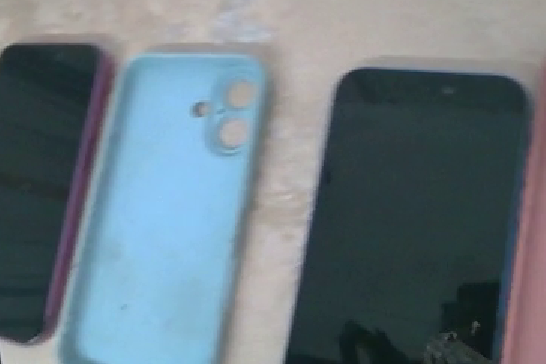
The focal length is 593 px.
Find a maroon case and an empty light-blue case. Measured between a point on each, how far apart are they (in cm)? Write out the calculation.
Maroon case: at (81, 189), depth ~ 27.9 cm
Empty light-blue case: at (167, 226), depth ~ 26.0 cm
Offset across the image ~ 4.5 cm
Depth offset = 27.9 - 26.0 = 1.9 cm
Total distance = sqrt(offset across the image**2 + depth offset**2) = sqrt(4.5**2 + 1.9**2) = 4.9 cm
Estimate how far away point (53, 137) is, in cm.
28.9
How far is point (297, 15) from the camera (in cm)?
26.4
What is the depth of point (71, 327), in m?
0.266
